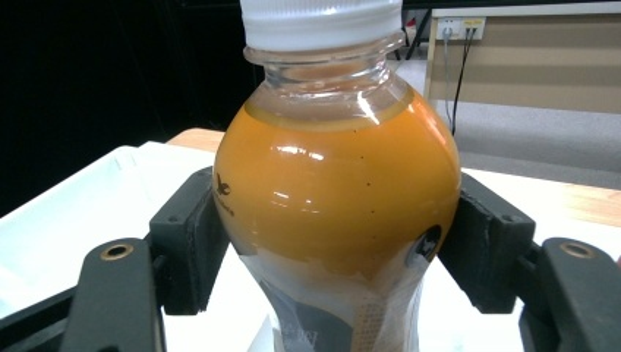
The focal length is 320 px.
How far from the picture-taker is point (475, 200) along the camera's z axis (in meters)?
0.08

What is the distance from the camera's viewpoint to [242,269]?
1.057ft

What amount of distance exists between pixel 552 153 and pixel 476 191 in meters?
1.94

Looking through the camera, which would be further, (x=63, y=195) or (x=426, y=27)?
(x=426, y=27)

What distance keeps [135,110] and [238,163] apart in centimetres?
144.4

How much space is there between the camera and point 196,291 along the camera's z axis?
0.250ft

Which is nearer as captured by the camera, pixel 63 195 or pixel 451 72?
pixel 63 195

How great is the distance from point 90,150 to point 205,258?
4.376ft

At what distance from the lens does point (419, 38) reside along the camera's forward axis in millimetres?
3051

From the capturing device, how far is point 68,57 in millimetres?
1047

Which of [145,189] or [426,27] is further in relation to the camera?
[426,27]

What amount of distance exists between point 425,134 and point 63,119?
51.98 inches

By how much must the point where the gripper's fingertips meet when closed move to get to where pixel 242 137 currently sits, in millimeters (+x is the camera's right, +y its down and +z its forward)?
(-24, -15, -38)

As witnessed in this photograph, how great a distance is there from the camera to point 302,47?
63mm

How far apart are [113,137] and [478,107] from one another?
209.5 centimetres

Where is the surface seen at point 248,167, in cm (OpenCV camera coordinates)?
(-1.3, -0.2, 6.9)

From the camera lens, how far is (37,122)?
3.256 ft

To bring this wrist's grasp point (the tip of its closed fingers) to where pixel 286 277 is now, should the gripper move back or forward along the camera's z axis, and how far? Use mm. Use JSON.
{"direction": "back", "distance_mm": 40}

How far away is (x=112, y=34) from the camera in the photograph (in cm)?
116.9

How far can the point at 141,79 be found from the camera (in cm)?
130.6

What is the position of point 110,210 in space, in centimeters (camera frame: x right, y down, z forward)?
(-24.7, 4.3, 39.3)

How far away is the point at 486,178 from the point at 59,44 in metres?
1.27

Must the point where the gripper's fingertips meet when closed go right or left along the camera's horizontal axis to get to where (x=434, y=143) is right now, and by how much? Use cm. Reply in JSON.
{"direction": "right", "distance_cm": 1.8}

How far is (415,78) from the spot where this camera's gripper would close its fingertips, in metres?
2.73

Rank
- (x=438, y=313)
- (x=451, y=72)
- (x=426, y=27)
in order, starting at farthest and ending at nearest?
(x=426, y=27) > (x=451, y=72) > (x=438, y=313)

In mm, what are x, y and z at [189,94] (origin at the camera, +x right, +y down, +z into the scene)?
(-553, -372, 1463)

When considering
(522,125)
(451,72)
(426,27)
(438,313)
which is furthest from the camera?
(426,27)
